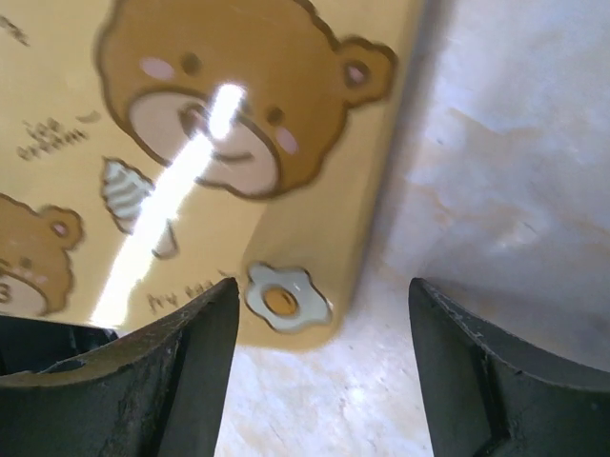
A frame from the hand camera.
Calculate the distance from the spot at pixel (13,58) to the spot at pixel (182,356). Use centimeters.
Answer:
11.3
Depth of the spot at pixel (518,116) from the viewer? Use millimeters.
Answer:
113
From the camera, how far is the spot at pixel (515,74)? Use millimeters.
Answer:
111
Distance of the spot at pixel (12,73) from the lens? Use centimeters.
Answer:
13.8
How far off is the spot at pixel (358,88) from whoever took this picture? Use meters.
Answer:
0.128
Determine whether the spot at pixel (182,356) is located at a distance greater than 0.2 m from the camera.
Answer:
No
